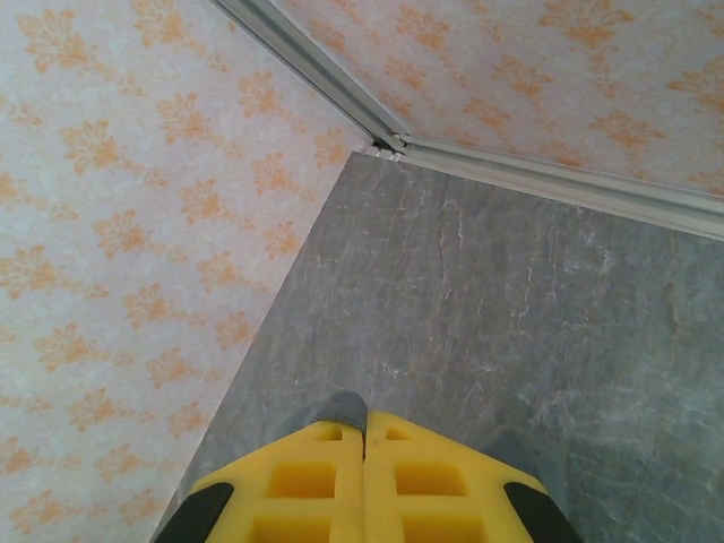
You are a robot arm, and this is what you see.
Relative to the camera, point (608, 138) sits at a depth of 382 millimetres.
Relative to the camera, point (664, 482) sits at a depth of 296 millimetres.
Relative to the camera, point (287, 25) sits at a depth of 477 millimetres.
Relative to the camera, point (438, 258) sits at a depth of 475 millimetres.
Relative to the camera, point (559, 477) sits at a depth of 335 millimetres.
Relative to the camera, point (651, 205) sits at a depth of 398 millimetres.
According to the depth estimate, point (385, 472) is 67 millimetres from the camera.
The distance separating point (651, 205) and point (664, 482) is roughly 233 millimetres.
